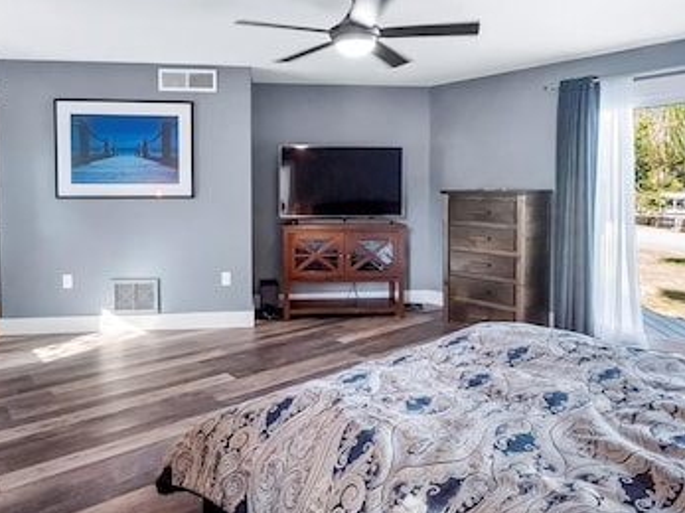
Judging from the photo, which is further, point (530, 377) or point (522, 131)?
point (522, 131)

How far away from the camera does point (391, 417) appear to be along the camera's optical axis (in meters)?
1.81

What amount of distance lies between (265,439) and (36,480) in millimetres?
1244

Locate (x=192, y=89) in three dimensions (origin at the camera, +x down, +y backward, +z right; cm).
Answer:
(-141, -498, -127)

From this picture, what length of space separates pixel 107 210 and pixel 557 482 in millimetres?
4417

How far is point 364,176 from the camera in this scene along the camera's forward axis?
573 centimetres

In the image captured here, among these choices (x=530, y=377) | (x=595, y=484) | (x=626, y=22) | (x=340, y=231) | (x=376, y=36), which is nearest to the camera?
(x=595, y=484)

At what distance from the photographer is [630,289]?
14.9 feet

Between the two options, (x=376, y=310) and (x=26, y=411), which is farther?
(x=376, y=310)

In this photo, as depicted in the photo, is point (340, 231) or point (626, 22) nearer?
point (626, 22)

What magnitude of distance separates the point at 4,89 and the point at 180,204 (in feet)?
5.36

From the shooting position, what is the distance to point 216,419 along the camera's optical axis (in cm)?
211

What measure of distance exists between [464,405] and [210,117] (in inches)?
152

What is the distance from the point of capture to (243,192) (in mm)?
5193

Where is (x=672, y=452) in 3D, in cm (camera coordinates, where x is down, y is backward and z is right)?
(51, -161, 86)

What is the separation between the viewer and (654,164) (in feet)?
15.1

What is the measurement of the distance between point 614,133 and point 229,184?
310cm

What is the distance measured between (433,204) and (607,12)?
2.84m

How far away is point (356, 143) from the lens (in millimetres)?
6007

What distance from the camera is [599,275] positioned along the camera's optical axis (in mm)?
4684

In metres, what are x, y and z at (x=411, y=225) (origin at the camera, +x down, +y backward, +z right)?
(-0.33, -6.28, 0.72)

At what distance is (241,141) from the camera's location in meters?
5.15

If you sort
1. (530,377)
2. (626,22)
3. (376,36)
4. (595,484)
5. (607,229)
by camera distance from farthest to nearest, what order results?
(607,229)
(626,22)
(376,36)
(530,377)
(595,484)
